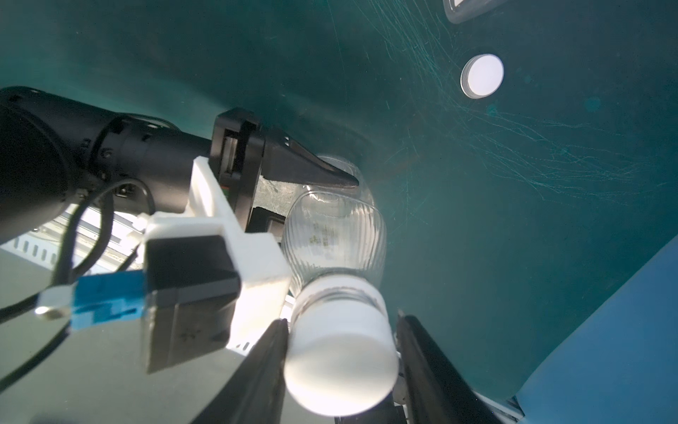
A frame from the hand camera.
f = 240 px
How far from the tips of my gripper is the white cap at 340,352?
17 millimeters
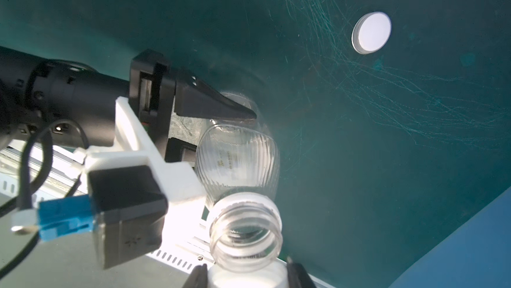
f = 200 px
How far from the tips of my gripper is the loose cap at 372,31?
289 millimeters
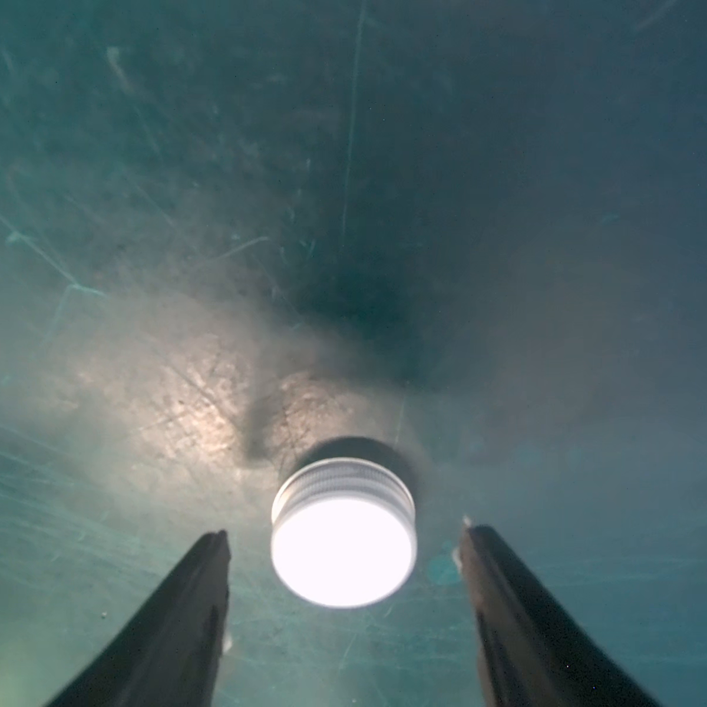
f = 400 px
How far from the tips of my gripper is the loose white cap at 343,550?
10 millimeters
